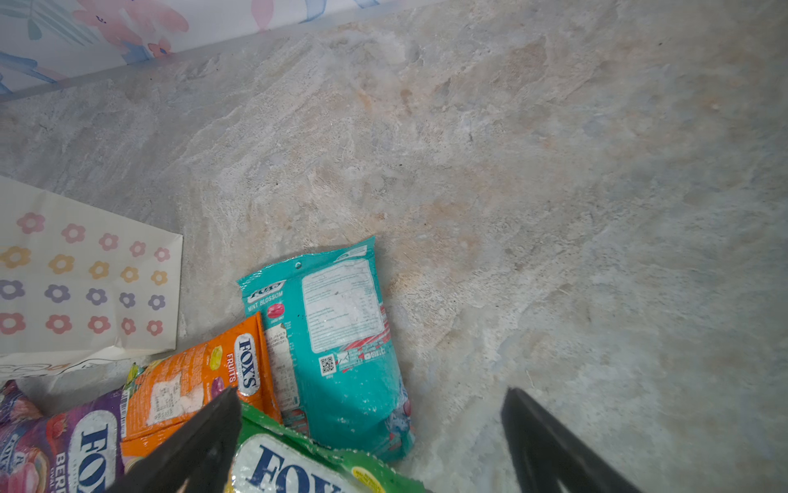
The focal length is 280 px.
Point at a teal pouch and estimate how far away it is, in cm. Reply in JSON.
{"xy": [316, 296], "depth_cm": 22.6}
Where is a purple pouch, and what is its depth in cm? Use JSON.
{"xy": [58, 452], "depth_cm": 23.9}
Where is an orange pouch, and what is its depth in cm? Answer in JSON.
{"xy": [179, 382], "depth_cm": 22.1}
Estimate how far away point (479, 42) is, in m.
0.292
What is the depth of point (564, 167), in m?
0.235
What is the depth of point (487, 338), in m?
0.213
